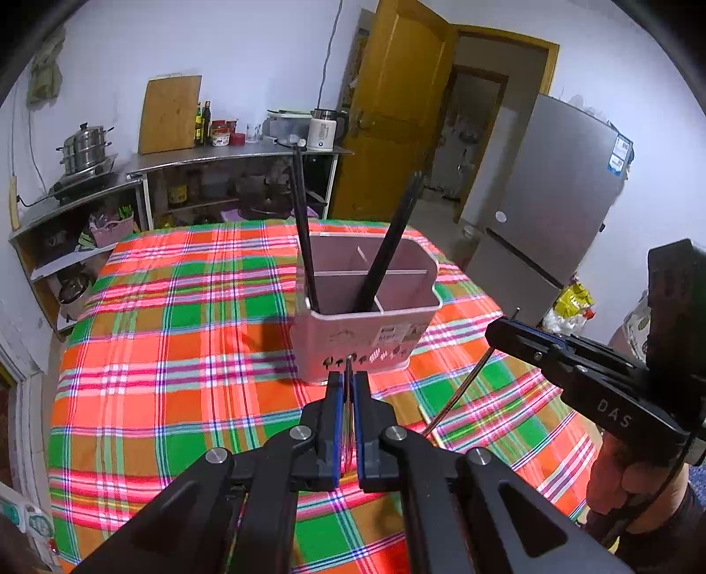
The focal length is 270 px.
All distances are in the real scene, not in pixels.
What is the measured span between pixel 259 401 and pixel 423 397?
196mm

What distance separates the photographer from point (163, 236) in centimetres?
46.6

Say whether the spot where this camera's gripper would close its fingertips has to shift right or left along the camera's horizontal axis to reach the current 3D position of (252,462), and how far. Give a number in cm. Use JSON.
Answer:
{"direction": "left", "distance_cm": 2.9}

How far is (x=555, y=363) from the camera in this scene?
0.110m

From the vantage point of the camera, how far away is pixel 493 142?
2251 mm

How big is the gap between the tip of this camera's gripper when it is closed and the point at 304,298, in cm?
13.3

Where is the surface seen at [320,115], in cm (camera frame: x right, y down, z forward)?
(-15.4, -99.5, 113.8)

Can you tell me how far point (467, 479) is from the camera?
6.1cm

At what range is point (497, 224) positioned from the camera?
3.647ft

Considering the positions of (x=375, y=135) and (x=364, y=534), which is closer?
(x=364, y=534)

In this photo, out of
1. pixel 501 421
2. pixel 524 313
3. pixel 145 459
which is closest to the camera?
pixel 145 459

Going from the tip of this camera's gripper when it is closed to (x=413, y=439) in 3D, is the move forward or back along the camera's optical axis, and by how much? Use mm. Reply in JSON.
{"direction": "back", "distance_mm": 55}

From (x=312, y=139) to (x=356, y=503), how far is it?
148.7 centimetres

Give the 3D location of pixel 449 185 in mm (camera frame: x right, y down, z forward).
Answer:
(1475, -1825, 3540)

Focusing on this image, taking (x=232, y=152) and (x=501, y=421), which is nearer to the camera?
(x=501, y=421)

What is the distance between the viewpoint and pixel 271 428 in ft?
0.824

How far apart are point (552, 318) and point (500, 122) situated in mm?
2340

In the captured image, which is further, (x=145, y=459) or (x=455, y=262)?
(x=455, y=262)

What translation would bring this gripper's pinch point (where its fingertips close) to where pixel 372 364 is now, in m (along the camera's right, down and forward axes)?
(0.027, 0.033, 0.190)

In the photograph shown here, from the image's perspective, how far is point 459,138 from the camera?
3.119 meters

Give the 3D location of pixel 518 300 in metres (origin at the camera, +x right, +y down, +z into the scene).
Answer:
(0.808, -0.042, 1.124)

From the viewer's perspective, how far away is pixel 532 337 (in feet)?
0.442

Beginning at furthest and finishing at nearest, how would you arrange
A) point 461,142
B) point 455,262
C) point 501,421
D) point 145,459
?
point 461,142
point 455,262
point 501,421
point 145,459

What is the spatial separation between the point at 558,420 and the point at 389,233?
389 millimetres

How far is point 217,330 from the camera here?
31.8 centimetres

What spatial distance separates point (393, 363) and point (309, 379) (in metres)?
0.108

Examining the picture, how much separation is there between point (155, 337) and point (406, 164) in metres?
2.032
